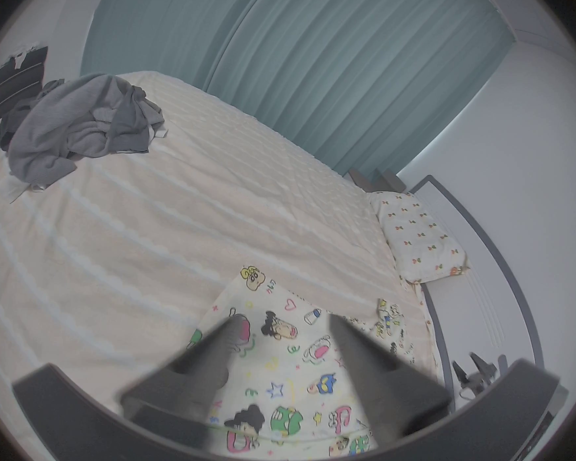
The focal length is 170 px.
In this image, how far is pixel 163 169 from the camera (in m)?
0.308

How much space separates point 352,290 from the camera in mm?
418

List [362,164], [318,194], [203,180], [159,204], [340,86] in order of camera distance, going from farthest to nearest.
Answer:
[362,164] → [340,86] → [318,194] → [203,180] → [159,204]

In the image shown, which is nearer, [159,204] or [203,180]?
[159,204]

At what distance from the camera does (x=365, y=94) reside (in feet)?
3.110

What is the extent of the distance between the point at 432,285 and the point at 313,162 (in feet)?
3.102

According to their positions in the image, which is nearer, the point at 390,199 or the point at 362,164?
the point at 390,199

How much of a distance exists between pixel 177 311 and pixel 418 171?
1.644 metres

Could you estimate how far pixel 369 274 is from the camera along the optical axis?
51.7 centimetres

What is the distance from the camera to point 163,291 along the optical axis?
18.8 cm

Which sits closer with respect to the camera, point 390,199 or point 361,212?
point 361,212

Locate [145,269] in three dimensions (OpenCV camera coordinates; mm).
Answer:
(-196, 55, 189)

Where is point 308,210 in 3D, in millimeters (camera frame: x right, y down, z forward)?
(64, -61, 527)

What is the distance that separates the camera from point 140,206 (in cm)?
23.3

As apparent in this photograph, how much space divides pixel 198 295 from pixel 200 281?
2.2cm

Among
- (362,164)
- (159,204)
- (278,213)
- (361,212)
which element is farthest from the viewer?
(362,164)

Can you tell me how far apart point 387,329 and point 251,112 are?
1.429 meters

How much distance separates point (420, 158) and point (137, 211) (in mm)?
1759

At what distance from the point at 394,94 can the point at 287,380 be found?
1.607m

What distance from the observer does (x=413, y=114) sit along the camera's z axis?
1002mm

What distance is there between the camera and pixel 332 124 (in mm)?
1120

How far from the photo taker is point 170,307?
0.598ft

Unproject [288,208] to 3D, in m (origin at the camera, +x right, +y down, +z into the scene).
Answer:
(0.003, -0.059, 0.457)
